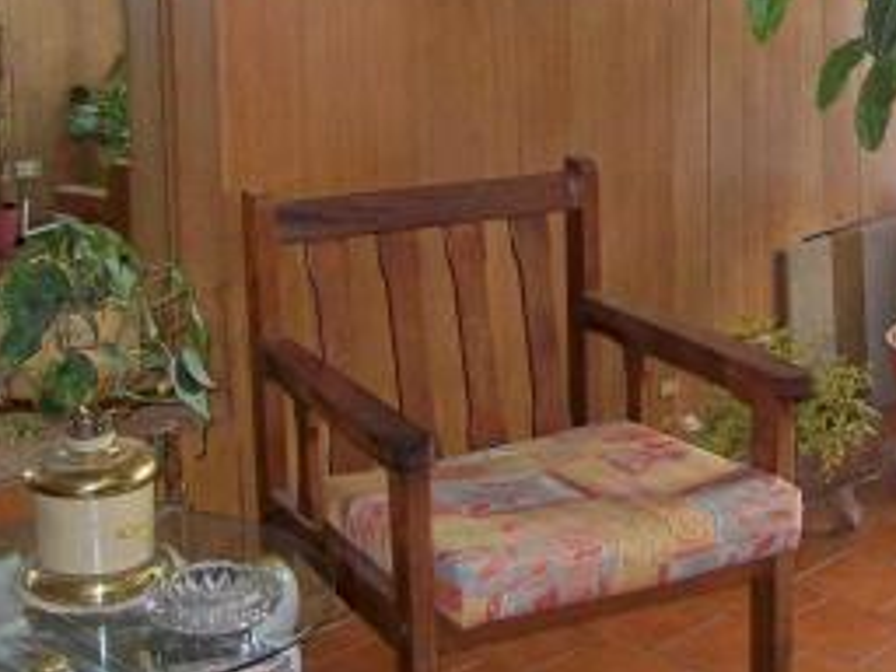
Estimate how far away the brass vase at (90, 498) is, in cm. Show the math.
Opposite edges: (88, 411), (88, 610)
Actual span ≈ 21.9 cm
Span in pixels = 610 - 411 = 199 px
Focal length ≈ 1800 px
Distance from the camera = focal length · actual span / span in pixels = 1800 · 21.9 / 199 = 198.1 cm
